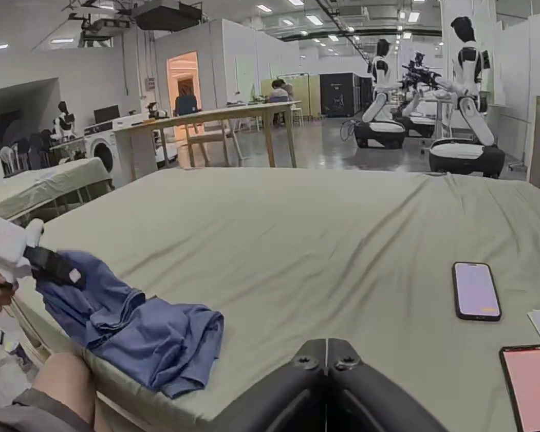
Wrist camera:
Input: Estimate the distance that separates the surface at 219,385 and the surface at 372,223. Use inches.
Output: 21.7
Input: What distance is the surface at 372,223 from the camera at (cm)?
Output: 72.7
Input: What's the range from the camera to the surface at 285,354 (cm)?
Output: 38.3
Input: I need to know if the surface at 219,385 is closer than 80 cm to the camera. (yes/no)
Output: Yes
